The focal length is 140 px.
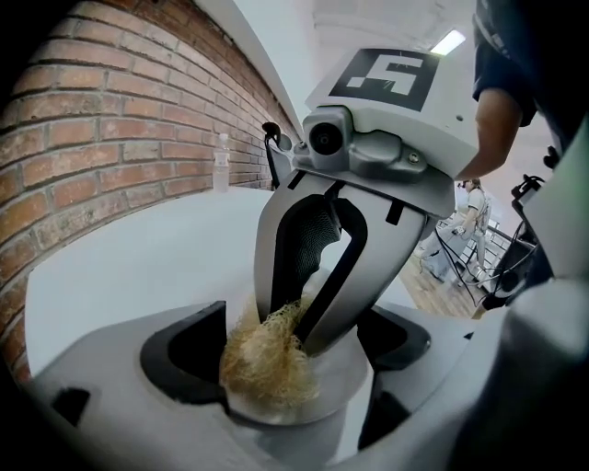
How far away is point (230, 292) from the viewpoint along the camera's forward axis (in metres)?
0.13

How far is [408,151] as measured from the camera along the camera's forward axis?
0.07 meters

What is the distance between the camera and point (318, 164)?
9.8cm

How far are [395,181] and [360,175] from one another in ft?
0.08

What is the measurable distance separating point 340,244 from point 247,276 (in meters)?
0.18

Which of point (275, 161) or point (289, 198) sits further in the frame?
point (275, 161)

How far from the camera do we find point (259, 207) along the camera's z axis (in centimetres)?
40.6

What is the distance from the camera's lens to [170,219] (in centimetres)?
25.5

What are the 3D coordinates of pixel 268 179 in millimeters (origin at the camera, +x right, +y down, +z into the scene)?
(-234, -501, 1227)

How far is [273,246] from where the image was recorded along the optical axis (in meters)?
0.10

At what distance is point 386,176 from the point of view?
3.02 inches

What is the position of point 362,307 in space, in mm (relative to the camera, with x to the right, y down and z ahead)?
(40, 43, 72)

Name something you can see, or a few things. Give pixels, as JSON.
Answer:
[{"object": "straw-coloured scrubber", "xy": [261, 363]}, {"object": "plate", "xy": [340, 387]}]

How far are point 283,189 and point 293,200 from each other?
1.5 centimetres

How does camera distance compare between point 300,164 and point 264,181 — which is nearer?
point 300,164

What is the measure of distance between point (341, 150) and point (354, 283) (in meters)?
0.09

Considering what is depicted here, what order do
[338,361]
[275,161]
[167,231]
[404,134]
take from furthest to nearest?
1. [275,161]
2. [167,231]
3. [338,361]
4. [404,134]

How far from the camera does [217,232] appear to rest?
241 mm
